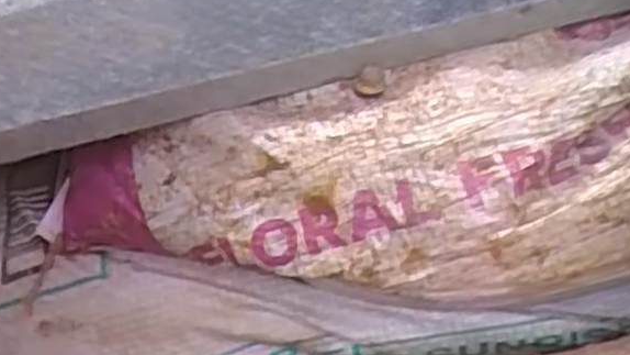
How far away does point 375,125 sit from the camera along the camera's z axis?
28.9 centimetres

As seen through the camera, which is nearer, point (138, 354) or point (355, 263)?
point (355, 263)

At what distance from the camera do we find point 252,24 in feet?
0.988

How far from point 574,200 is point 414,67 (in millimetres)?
74

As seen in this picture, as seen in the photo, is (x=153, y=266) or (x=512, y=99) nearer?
(x=512, y=99)

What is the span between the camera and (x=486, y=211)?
0.274 meters

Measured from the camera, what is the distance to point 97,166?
321 mm

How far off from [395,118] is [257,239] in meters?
0.063

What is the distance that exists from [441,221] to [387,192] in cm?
1.9

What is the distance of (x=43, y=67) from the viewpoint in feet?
0.969

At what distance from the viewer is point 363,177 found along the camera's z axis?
0.279 metres

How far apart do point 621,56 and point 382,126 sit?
3.59 inches

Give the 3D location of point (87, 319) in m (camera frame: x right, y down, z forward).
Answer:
(-0.088, 0.055, 0.322)

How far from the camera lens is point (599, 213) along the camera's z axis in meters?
0.280

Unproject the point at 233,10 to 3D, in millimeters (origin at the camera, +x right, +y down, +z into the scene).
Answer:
(-30, -61, 304)

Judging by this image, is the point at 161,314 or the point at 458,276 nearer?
the point at 458,276

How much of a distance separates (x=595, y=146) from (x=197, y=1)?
0.150 meters

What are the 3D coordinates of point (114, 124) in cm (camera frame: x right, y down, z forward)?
(-7.0, -1.8, 29.2)

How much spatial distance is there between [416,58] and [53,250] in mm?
162

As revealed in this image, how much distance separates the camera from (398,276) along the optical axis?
11.08 inches

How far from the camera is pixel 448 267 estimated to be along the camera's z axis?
0.279 metres
